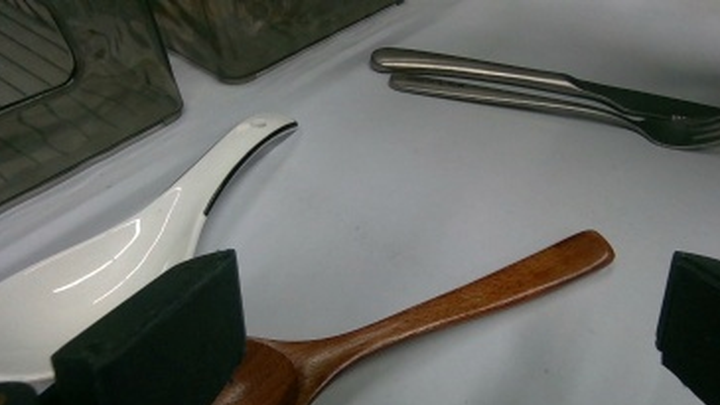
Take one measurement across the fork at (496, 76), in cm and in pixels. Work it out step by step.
Actual span ≈ 18.7 cm
Edge pixels: (371, 55), (717, 115)
Apparent span = √((717 − 371)² + (115 − 55)²) = 351 px
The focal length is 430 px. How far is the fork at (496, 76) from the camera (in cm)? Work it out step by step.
Depth = focal length × actual span ÷ apparent span = 430 × 18.7 ÷ 351 = 22.9 cm
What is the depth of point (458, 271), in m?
0.155
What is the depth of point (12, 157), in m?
0.141
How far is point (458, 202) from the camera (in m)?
0.176
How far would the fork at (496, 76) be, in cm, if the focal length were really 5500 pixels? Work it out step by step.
Depth = focal length × actual span ÷ apparent span = 5500 × 18.7 ÷ 351 = 293.0 cm
